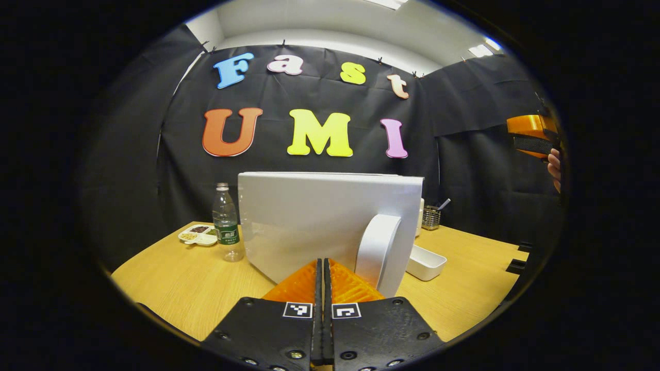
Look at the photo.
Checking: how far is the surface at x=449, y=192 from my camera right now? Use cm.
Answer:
90 centimetres
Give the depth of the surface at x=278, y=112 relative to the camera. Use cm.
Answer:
75 centimetres
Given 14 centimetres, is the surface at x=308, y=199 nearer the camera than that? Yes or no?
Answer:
No
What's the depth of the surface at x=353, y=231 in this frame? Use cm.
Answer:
15 centimetres
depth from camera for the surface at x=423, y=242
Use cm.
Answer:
45 centimetres
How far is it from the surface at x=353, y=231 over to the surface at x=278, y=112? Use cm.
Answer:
83 centimetres
